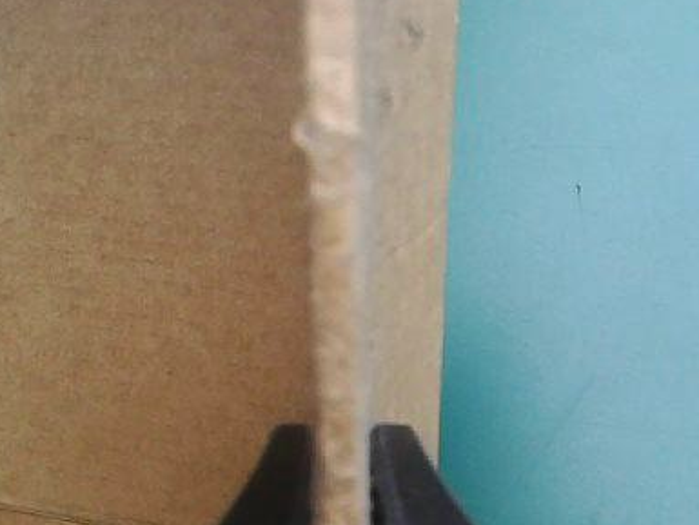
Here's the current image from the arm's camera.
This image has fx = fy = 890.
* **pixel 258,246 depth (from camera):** 7.4 inches
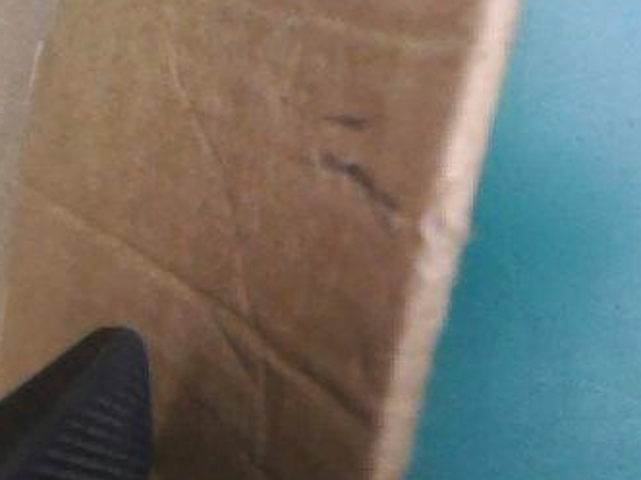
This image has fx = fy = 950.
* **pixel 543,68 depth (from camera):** 7.4 inches
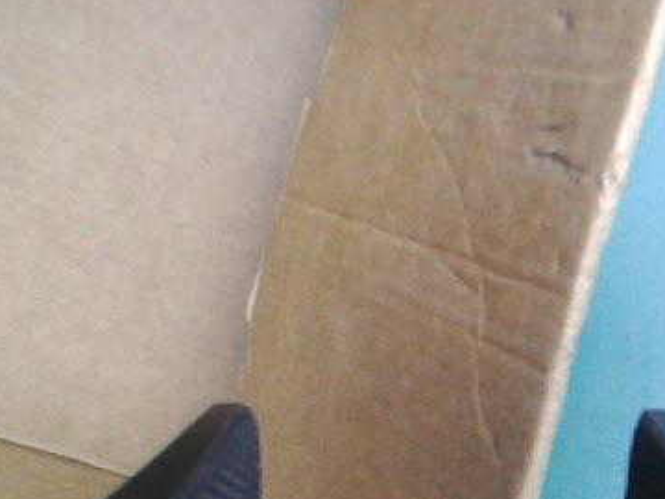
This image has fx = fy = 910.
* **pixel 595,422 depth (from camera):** 9.9 inches
